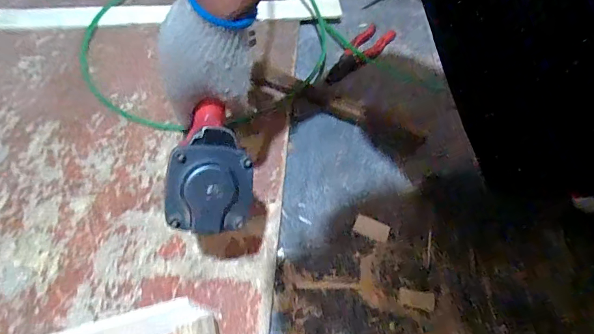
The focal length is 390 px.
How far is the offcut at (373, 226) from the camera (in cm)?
51.2
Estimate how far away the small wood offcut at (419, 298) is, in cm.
45.6
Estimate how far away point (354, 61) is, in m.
0.725
